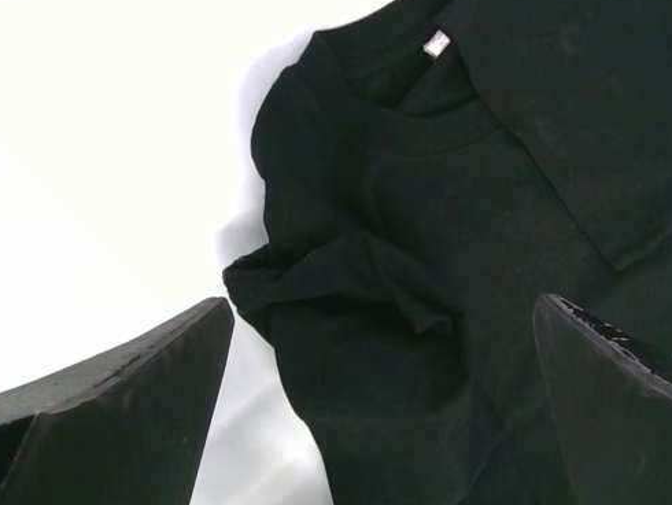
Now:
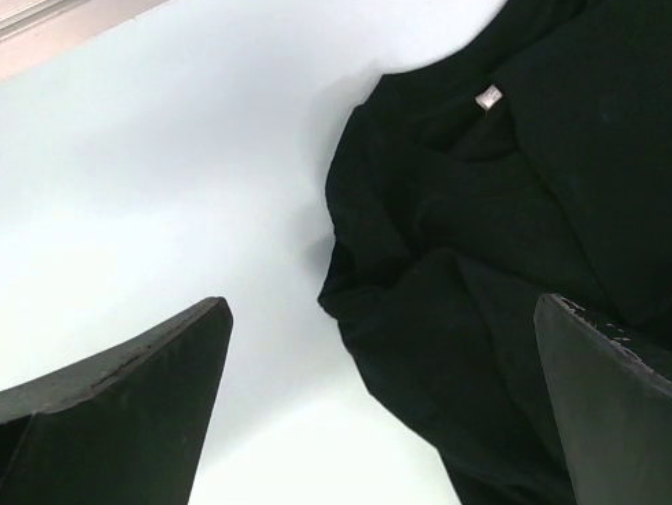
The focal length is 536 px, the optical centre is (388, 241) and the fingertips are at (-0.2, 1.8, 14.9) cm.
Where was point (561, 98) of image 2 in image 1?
[517, 34]
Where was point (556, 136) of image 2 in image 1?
[515, 77]
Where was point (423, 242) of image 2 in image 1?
[375, 206]
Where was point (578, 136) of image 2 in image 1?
[540, 74]
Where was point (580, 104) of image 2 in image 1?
[539, 39]
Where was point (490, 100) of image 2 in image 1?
[437, 47]
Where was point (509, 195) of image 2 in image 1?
[470, 146]
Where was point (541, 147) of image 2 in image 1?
[499, 91]
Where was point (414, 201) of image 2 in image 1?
[364, 163]
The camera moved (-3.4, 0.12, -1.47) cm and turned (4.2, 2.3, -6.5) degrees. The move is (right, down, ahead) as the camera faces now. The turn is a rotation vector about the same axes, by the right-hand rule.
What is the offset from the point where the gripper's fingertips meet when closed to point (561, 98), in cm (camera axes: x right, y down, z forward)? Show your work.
Match in image 1: (517, 34)
Lens distortion: small
Corrected for the turn = (517, 34) rotated by (-4.2, -2.3, 6.5) degrees = (511, 94)
Disparity in x = 511 - 561 = -50 px
Pixels from centre = 511 - 388 = 123 px
Depth = (focal length · move right - pixels from centre · move ahead) / disparity = (536 · (-3.4) - 123 · (-1.47)) / (-50) = (-1822.4 - (-180.81)) / (-50) = -1641.59 / (-50) = 32.8 cm
Right of the camera = (x - centre x) · depth / focal length = (561 - 388) · 32.8 / 536 = 10.6 cm
Down from the camera = (y - centre y) · depth / focal length = (98 - 241) · 32.8 / 536 = -8.8 cm
Offset = (right, down, depth) - fingertips = (10.6, -8.8, 32.8) - (-0.2, 1.8, 14.9) = (10.8, -10.6, 17.9) cm
Between the fingers? no
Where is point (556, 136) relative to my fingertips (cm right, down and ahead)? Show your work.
Match in image 1: (515, 77)
Lens distortion: small
Corrected for the turn = (515, 77) rotated by (-4.2, -2.3, 6.5) degrees = (505, 134)
Disparity in x = 505 - 556 = -51 px
Pixels from centre = 505 - 388 = 117 px
Depth = (focal length · move right - pixels from centre · move ahead) / disparity = (536 · (-3.4) - 117 · (-1.47)) / (-51) = (-1822.4 - (-171.99)) / (-51) = -1650.41 / (-51) = 32.4 cm
Right of the camera = (x - centre x) · depth / focal length = (556 - 388) · 32.4 / 536 = 10.2 cm
Down from the camera = (y - centre y) · depth / focal length = (136 - 241) · 32.4 / 536 = -6.3 cm
Offset = (right, down, depth) - fingertips = (10.2, -6.3, 32.4) - (-0.2, 1.8, 14.9) = (10.4, -8.1, 17.5) cm
Between the fingers? no
